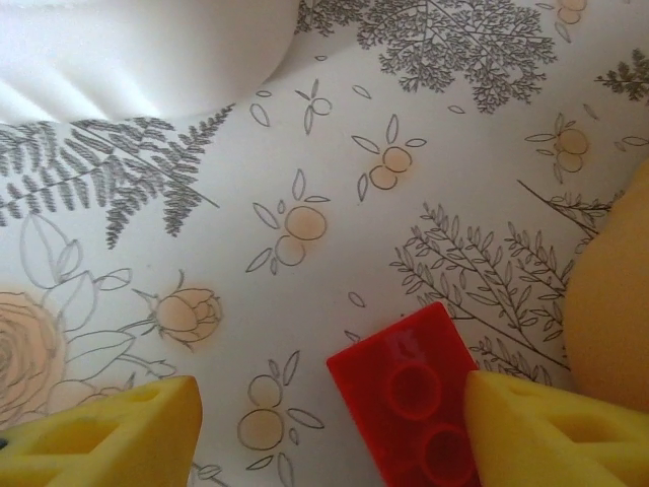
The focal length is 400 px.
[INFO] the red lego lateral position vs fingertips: Right 2.0 centimeters.
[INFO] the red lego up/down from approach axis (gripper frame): Up 0.1 centimeters.
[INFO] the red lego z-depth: 9.2 centimeters.
